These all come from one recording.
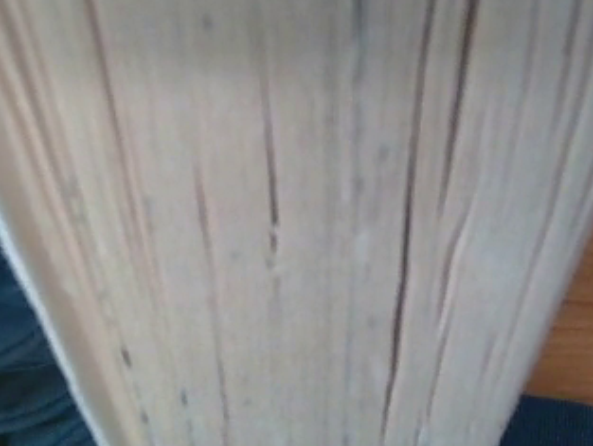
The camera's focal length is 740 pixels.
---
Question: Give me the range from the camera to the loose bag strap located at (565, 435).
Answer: 25.8 centimeters.

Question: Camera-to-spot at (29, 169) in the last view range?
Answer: 4.5 centimeters.

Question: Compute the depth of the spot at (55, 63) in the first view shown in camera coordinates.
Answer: 4.2 centimeters.

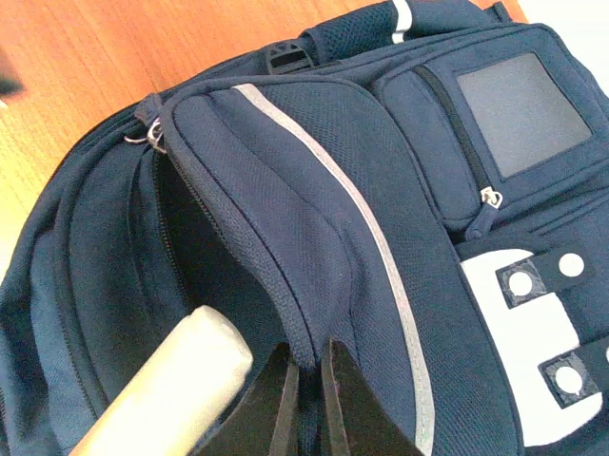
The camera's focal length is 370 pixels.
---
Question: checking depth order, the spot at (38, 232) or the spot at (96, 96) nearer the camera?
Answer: The spot at (38, 232).

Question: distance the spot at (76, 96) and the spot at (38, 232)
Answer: 14.0 centimeters.

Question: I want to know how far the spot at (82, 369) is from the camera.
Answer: 15.9 centimeters.

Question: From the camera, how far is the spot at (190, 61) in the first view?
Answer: 4.2 centimeters.

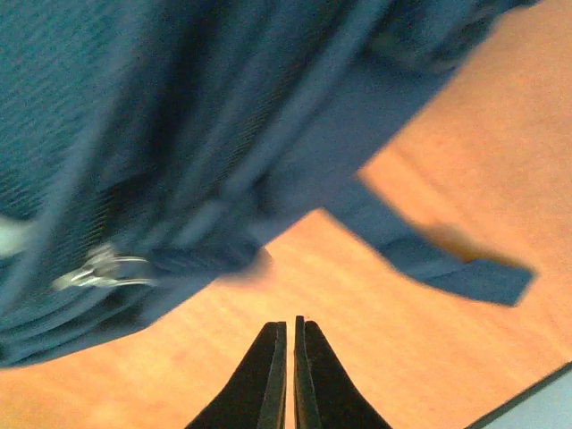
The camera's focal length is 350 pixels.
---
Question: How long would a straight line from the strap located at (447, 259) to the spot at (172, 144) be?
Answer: 15.0 centimeters.

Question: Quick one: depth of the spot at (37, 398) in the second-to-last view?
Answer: 17.8 centimeters.

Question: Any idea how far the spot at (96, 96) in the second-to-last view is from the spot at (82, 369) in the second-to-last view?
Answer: 20.8 centimeters.

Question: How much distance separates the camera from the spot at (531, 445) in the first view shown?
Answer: 25.9 centimeters.

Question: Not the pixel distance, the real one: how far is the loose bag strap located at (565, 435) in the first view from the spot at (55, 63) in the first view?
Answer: 25.4 centimeters.

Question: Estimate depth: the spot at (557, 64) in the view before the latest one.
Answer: 27.5 centimeters.

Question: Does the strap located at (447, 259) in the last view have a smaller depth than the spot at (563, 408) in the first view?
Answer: Yes.

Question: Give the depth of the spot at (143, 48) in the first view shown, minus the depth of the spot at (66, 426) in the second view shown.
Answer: -12.6 centimeters.

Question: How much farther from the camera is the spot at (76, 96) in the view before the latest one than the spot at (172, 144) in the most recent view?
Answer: 12.5 centimeters.

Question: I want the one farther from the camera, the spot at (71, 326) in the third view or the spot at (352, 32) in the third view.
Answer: The spot at (71, 326) in the third view.

